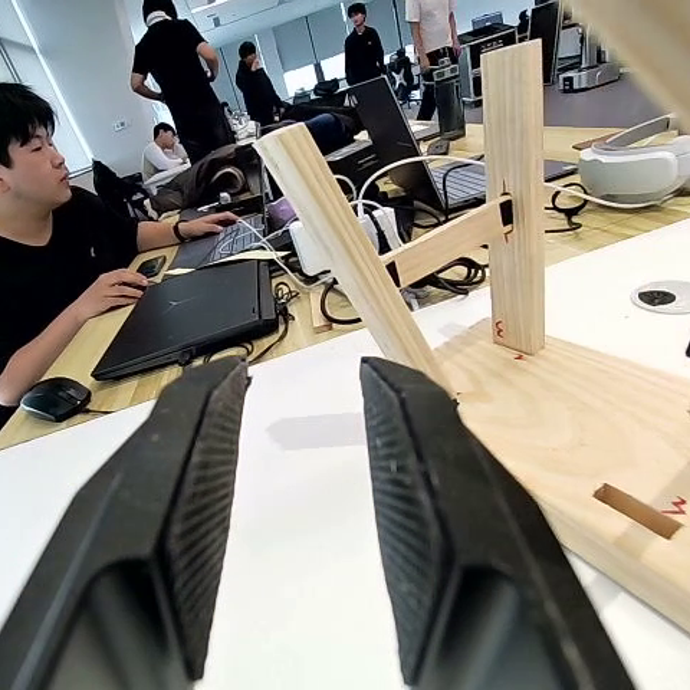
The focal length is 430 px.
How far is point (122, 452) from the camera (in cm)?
6.5
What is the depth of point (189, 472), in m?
0.063
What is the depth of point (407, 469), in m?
0.065
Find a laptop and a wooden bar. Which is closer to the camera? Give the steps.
Laptop: pixel (420, 180), depth ≈ 78.1 cm
Wooden bar: pixel (513, 89), depth ≈ 25.6 cm
Comparison: 25.6 < 78.1
Closer to the camera: wooden bar
